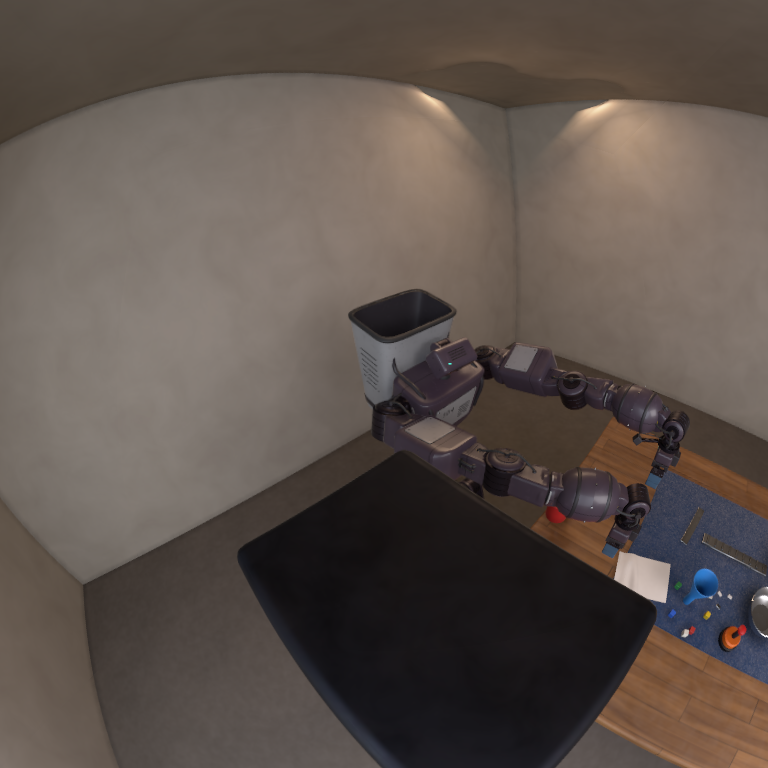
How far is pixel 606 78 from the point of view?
4.470 feet

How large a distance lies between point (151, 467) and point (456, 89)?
12.172 ft

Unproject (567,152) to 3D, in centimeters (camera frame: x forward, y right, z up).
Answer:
(240.6, 176.8, 223.1)

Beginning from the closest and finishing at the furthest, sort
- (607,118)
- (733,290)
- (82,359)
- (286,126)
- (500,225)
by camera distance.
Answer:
(82,359), (286,126), (733,290), (607,118), (500,225)

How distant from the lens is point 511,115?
260.6cm

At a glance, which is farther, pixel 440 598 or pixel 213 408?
pixel 213 408

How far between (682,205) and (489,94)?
195.9 cm

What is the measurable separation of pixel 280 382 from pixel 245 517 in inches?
40.02

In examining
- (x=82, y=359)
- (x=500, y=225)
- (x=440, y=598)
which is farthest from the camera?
(x=500, y=225)

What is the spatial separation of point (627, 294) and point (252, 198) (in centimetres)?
326.2

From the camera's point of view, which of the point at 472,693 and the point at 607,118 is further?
the point at 607,118

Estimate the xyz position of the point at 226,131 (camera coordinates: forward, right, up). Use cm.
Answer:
(140.1, -88.9, 142.5)

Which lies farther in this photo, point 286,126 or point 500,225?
point 500,225

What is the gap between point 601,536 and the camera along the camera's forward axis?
0.963 meters

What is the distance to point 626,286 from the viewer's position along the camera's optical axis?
2.594 m

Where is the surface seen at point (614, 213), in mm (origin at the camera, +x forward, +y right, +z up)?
(2365, 2136, 1580)

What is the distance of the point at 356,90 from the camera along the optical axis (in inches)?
68.14

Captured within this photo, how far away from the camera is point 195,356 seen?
70.51 inches

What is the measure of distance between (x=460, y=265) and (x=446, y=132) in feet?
4.069

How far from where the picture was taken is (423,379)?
1.073m

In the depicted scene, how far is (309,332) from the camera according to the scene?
223.8 cm

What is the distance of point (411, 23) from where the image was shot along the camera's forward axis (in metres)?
0.998

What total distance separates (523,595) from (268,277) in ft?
6.713
